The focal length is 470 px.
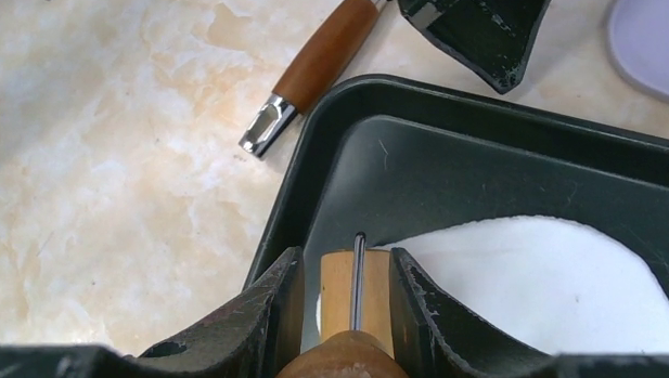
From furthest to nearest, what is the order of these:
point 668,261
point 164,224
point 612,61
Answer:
point 164,224, point 612,61, point 668,261

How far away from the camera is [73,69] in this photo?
1.139 feet

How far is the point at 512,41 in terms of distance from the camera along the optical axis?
0.205 meters

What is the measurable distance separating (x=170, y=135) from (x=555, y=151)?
9.19 inches

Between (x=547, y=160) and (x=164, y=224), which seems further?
(x=164, y=224)

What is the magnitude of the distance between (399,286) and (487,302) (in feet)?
0.434

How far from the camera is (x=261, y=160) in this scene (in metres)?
0.269

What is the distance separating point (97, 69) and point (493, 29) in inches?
10.89

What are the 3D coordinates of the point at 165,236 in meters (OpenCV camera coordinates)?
(-0.104, 0.030, 0.295)

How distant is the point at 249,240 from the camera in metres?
0.279

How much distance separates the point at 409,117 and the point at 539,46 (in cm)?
8.2

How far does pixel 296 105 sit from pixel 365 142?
0.146 feet

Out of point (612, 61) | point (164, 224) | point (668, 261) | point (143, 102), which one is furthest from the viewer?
point (143, 102)

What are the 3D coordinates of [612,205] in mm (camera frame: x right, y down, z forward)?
(140, 8, 227)

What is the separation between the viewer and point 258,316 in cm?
8.9

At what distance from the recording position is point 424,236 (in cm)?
24.8

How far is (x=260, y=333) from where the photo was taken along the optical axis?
0.082 metres

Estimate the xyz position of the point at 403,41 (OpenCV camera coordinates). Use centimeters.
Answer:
(4.2, -8.8, 28.0)

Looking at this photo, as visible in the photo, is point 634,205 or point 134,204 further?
point 134,204

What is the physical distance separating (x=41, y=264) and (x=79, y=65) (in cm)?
14.2

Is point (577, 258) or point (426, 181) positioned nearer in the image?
point (577, 258)

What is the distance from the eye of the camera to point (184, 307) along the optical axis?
281mm

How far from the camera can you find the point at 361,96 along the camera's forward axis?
0.270 m
